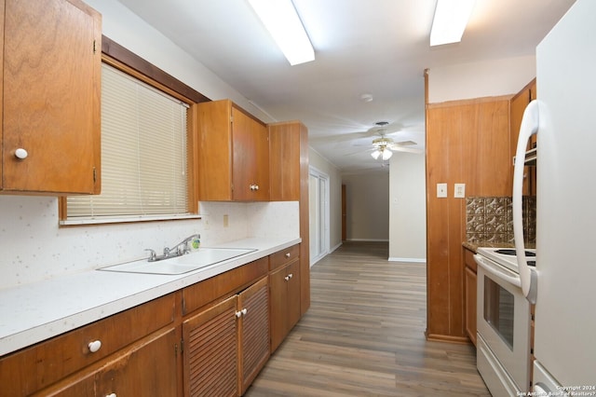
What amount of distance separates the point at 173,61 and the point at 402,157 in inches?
191

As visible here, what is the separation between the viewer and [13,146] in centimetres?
91

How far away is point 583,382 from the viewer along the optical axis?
564mm

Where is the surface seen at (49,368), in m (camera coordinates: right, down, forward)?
(-0.70, 0.48, 0.77)

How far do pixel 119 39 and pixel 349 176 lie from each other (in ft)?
27.5

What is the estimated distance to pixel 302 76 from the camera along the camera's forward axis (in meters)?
2.56

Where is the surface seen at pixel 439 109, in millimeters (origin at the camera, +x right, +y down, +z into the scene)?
(1252, -789, 2443)

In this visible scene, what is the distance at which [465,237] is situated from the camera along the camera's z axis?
241cm

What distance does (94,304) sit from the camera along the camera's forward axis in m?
0.91

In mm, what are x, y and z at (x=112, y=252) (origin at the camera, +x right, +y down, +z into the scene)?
(-1042, 300, 1545)

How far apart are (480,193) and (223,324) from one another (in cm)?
227

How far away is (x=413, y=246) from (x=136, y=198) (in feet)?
17.6

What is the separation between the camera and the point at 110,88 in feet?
5.20

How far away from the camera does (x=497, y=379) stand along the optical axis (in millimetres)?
1600

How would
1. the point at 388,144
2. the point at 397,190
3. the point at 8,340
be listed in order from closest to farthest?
the point at 8,340 → the point at 388,144 → the point at 397,190

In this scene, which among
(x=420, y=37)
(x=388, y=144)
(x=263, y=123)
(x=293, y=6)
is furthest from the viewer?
(x=388, y=144)

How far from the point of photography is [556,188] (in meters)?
0.67

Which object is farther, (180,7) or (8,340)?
(180,7)

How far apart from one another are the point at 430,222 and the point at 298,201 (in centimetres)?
126

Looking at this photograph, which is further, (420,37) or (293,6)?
(420,37)

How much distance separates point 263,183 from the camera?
271 cm

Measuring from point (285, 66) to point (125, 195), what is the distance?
1.62 metres

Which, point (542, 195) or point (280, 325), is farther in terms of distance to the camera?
point (280, 325)
